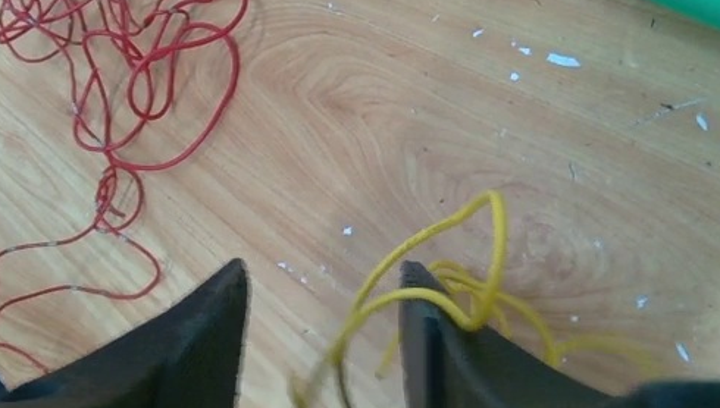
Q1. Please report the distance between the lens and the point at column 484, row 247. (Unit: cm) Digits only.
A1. 17.3

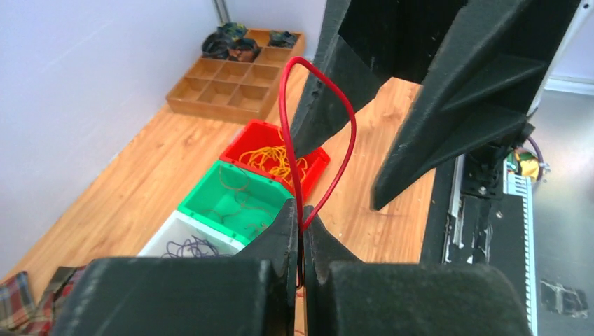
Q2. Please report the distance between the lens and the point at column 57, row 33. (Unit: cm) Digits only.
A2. 54.7

